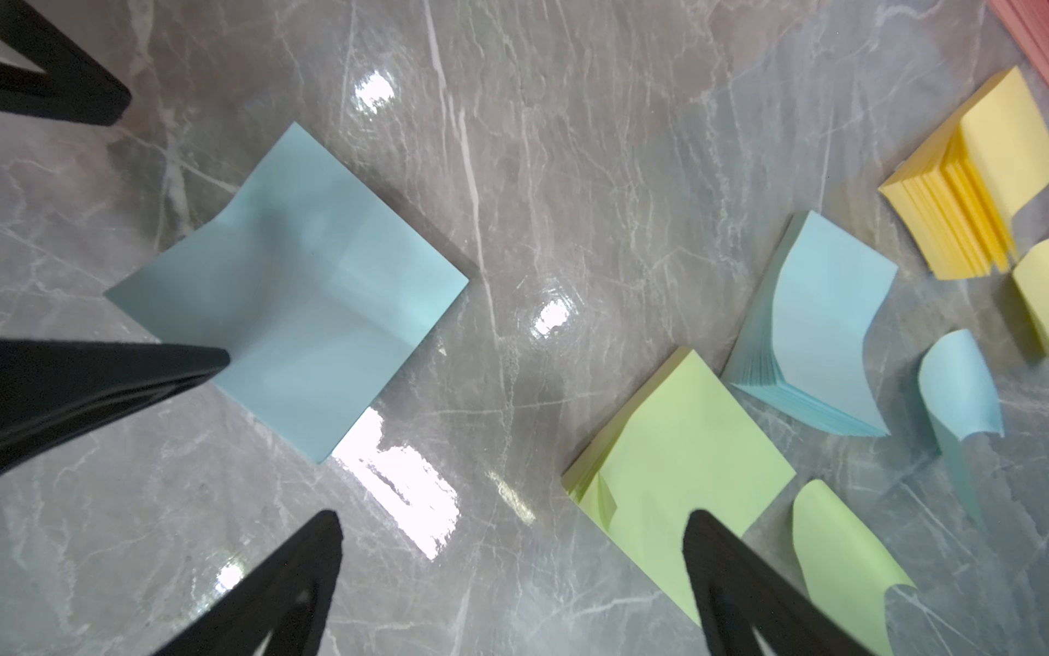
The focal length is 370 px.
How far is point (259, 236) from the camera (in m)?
0.125
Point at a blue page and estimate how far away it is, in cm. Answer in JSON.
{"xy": [307, 283], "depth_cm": 12.8}
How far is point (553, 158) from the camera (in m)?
0.147
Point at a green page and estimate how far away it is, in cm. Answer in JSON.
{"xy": [690, 454], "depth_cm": 15.5}
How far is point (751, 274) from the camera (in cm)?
16.3
